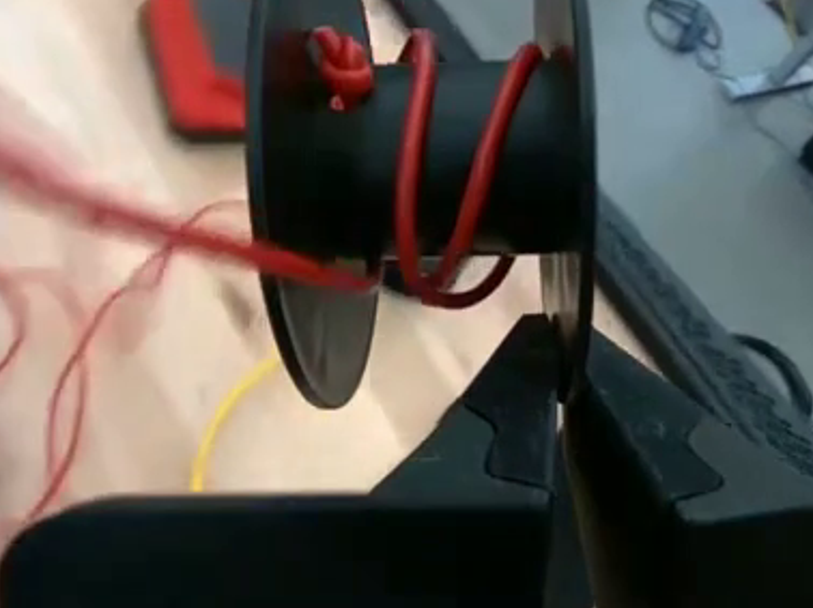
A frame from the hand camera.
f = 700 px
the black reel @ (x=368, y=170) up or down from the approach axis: Up.
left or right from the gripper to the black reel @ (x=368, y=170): Left.
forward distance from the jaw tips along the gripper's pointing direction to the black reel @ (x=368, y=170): 0.3 in.
